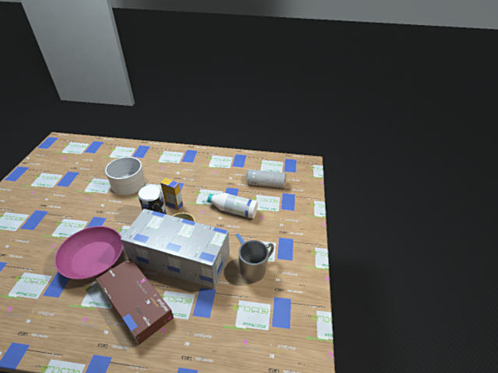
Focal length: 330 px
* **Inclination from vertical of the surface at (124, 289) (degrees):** 90
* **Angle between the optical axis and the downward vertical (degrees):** 47
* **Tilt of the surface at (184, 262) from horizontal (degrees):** 90
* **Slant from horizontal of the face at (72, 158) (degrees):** 0
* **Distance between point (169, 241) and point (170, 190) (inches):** 8.5
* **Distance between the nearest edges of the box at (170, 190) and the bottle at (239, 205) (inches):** 3.2
